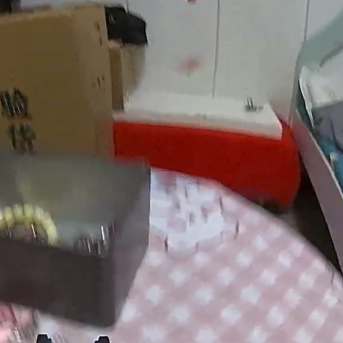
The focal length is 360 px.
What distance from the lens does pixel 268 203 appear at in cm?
155.8

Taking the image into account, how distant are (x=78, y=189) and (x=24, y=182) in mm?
48

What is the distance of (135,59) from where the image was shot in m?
1.649

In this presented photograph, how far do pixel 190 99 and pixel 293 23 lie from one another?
612 millimetres

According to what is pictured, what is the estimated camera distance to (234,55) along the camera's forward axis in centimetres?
160.9

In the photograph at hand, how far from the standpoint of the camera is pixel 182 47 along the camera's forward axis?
1.612 m

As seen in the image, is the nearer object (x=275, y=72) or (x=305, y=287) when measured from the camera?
(x=305, y=287)

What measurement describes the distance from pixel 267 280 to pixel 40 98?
0.933m

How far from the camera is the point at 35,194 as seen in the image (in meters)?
0.284

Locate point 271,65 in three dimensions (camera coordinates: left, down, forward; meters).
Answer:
(-0.481, -0.497, 1.608)

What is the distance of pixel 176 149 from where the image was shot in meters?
1.451

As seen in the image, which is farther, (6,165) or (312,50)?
(312,50)

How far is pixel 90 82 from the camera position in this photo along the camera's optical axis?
1.047 meters

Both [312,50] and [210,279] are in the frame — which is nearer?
[210,279]

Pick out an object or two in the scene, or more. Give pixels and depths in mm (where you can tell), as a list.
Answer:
- red box (202, 150): 1444 mm
- pearl bracelet (22, 224)

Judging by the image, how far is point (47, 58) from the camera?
3.130ft

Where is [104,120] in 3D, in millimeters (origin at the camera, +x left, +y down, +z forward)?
(222, -177, 1243)

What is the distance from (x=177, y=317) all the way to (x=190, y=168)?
4.173ft
